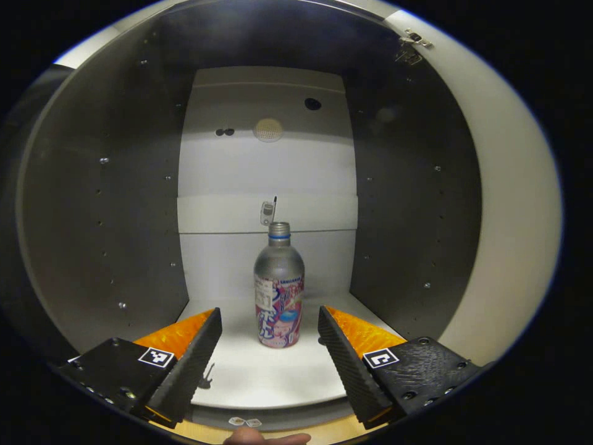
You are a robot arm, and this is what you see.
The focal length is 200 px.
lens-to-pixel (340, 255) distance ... 37.4cm
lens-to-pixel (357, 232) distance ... 37.1cm
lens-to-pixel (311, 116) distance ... 35.1cm
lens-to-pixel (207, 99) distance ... 30.0cm
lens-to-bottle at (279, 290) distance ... 20.1cm
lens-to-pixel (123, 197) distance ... 14.5cm
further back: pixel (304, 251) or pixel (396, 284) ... pixel (304, 251)
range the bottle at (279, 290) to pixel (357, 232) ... 22.6cm
